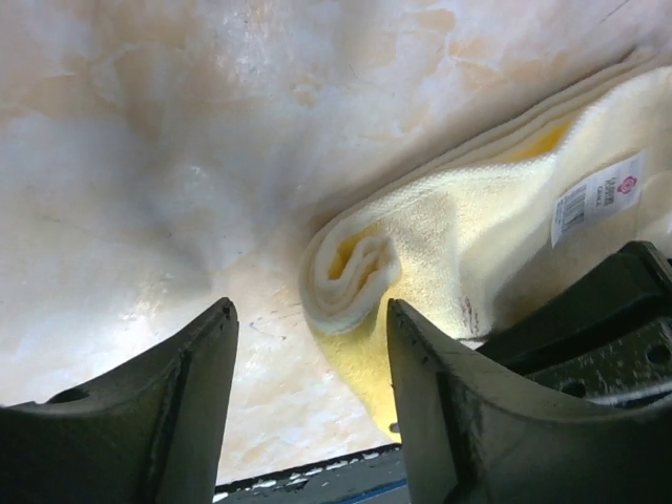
In terms of distance to the camera, between the white label at x=599, y=189 and point x=410, y=296 the larger belongs to the white label at x=599, y=189.
The estimated depth of point x=197, y=465 from the camera is 97 millimeters.
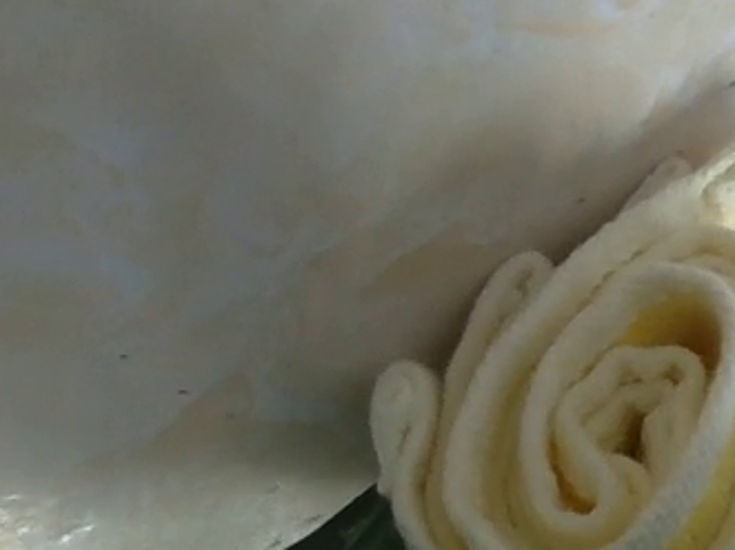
The estimated depth of point x=396, y=96 from the camera is 106 millimeters.
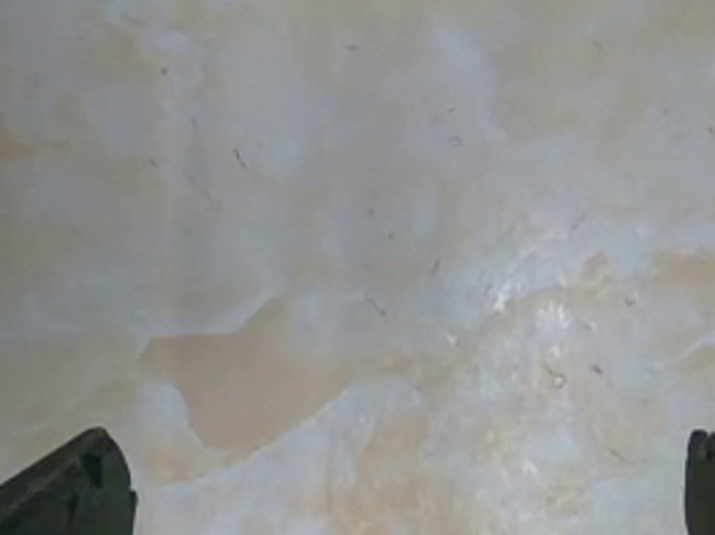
The estimated depth of point x=602, y=194 from the camera is 253 millimeters.
